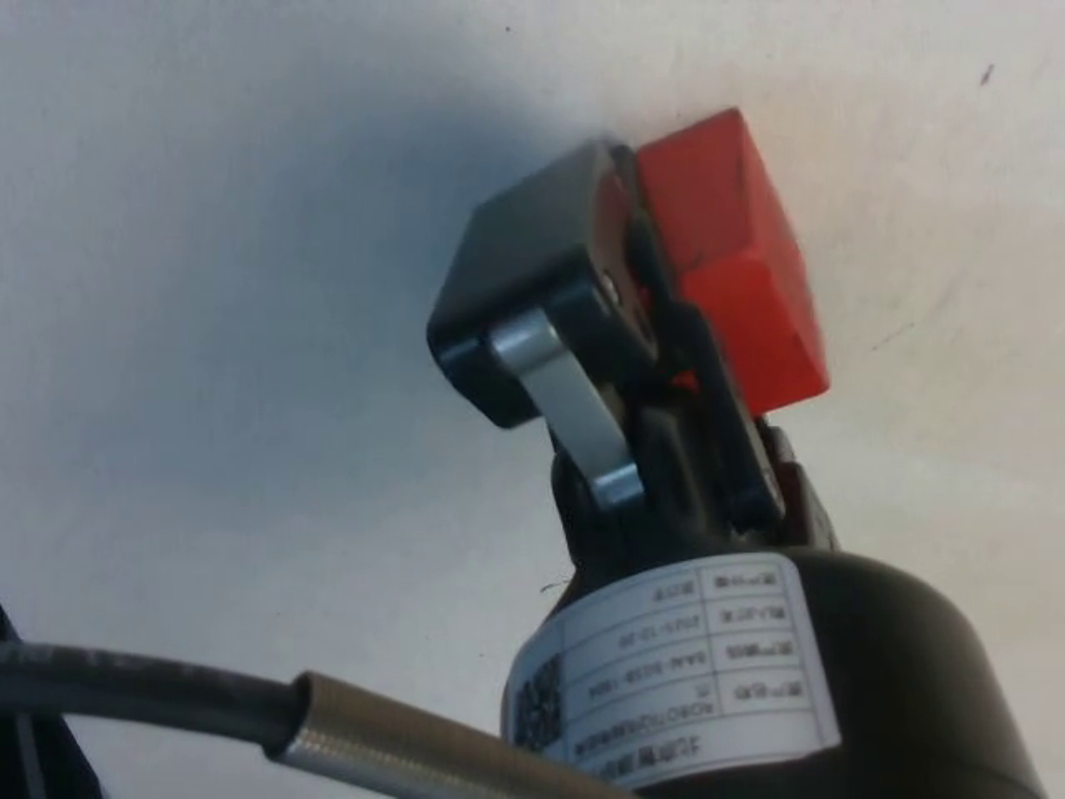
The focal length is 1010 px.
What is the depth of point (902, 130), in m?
0.238
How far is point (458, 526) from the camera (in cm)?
37.3
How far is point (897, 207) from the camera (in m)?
0.256
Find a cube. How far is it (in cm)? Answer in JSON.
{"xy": [731, 252], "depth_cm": 20.3}
